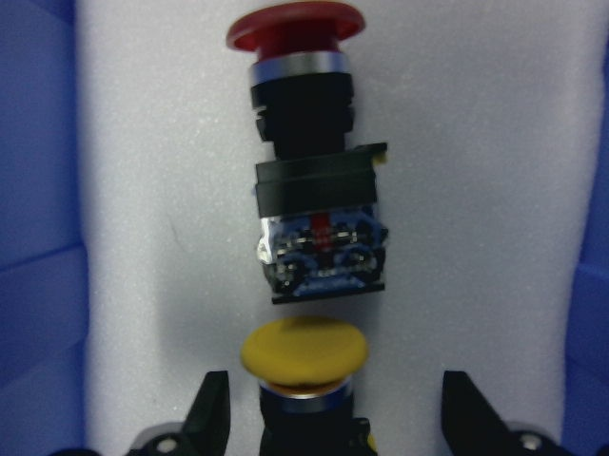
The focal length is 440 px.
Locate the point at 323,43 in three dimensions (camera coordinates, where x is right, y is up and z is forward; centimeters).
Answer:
(0.4, 4.8, 11.3)

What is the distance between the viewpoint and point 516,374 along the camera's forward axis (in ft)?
0.512

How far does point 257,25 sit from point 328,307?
0.092 meters

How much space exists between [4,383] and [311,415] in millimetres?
82

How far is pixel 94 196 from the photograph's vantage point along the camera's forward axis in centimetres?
14.9

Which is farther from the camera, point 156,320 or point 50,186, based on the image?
point 156,320

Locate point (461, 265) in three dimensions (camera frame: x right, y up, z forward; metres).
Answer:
(0.053, -0.012, 0.152)

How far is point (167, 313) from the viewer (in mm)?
154

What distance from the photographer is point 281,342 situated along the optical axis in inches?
5.30

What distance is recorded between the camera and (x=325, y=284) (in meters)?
0.122

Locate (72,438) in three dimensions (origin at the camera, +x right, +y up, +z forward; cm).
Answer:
(-8.0, -7.2, 15.0)

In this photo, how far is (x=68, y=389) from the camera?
0.146m

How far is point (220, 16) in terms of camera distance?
0.141m

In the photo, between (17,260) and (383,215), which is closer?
(17,260)

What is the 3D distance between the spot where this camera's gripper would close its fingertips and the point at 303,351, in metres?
0.041

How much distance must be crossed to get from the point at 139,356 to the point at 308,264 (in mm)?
78

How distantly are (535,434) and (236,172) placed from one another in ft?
0.372

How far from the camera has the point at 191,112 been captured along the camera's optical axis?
145mm

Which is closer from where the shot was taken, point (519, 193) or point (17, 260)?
point (17, 260)

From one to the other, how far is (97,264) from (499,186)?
0.139m

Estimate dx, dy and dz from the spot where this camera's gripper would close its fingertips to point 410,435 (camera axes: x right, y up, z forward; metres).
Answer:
(0.025, -0.017, 0.000)

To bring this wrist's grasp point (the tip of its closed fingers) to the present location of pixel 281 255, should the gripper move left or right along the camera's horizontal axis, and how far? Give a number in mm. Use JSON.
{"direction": "left", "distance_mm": 20}

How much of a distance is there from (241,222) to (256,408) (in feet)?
0.220

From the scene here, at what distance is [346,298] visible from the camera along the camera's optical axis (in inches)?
6.05
